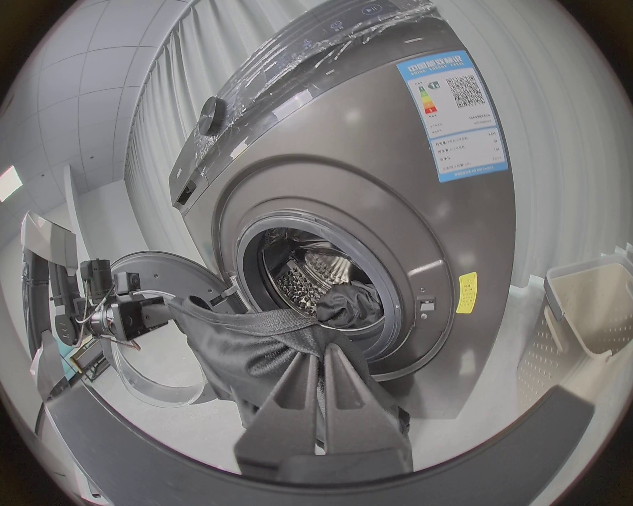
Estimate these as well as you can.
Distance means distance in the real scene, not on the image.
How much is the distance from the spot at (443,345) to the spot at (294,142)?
approx. 321 mm
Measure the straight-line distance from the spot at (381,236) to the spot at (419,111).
approx. 125 mm
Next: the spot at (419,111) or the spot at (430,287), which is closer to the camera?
the spot at (419,111)
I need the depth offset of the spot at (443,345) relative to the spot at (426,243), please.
approx. 36 mm
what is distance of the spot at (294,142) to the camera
approx. 164 mm
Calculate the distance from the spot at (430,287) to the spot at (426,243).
approx. 56 mm
